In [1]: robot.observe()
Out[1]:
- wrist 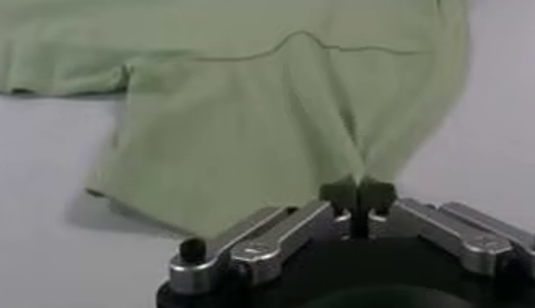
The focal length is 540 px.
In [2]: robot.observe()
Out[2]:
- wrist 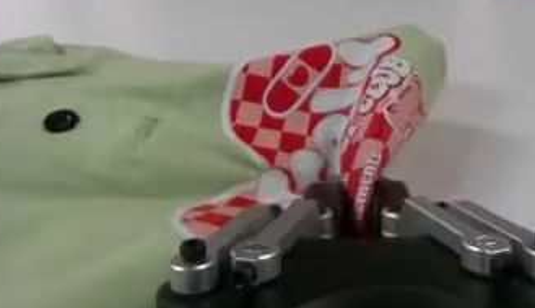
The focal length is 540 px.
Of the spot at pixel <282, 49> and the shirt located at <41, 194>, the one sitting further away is the spot at pixel <282, 49>.
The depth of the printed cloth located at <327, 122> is 26.4 centimetres.
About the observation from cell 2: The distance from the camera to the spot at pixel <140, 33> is 40.8 centimetres.
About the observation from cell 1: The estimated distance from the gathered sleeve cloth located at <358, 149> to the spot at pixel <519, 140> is 8.2 centimetres.
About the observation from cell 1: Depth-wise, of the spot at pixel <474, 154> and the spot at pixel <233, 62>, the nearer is the spot at pixel <474, 154>.
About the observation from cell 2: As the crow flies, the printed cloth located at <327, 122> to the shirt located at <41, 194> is 13.5 centimetres.
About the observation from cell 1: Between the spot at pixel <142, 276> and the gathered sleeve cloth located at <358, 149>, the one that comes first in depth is the spot at pixel <142, 276>.
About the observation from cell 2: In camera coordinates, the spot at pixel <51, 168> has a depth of 28.1 centimetres.
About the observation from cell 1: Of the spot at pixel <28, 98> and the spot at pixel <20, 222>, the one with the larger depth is the spot at pixel <28, 98>.
